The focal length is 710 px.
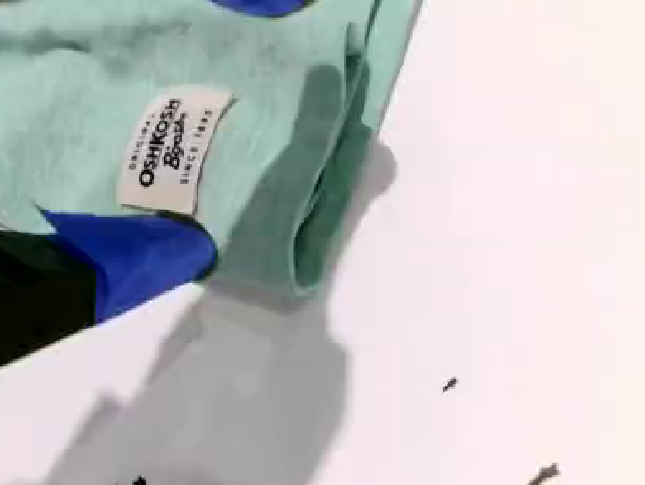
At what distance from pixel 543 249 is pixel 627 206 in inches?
0.56

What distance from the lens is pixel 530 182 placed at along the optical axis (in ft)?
0.41

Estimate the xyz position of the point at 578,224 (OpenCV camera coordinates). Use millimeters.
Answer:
(41, -3, 120)

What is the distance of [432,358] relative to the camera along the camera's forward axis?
0.12m

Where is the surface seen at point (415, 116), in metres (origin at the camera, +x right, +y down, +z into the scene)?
(0.018, -0.026, 0.138)

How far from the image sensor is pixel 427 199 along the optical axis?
132mm

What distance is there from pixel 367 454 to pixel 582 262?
50 mm

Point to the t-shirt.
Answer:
[14,93]

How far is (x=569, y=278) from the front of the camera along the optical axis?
118 millimetres

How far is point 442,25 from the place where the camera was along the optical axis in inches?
5.59

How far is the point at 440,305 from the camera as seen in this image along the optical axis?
0.12m

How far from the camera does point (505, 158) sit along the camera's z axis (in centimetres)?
12.8

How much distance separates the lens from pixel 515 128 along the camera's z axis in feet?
0.42

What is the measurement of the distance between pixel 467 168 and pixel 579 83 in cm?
2.3

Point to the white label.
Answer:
(169, 148)
